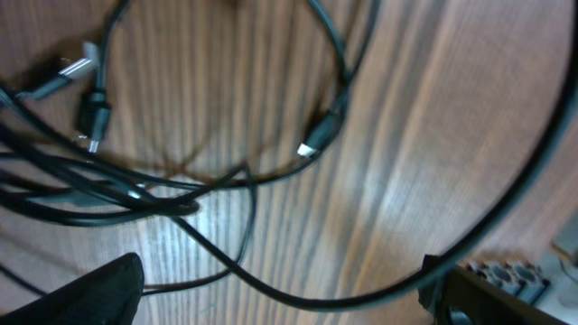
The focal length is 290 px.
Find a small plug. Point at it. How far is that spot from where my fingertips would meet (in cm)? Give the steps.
Where the fingertips would meet: at (285, 269), depth ≈ 9.5 cm
Small plug: at (93, 117), depth ≈ 13.1 cm
Forward = object depth - fingertip depth = 13.1 - 9.5 = 3.6 cm
Right of the fingertips ≈ -8.6 cm
Down from the fingertips ≈ -5.5 cm
Straight-line distance = sqrt(forward^2 + right^2 + down^2) = sqrt(3.6^2 + (-8.6)^2 + (-5.5)^2) = 10.8 cm
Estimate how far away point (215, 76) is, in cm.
13.1
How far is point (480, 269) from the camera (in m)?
0.212
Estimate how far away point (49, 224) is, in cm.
15.8
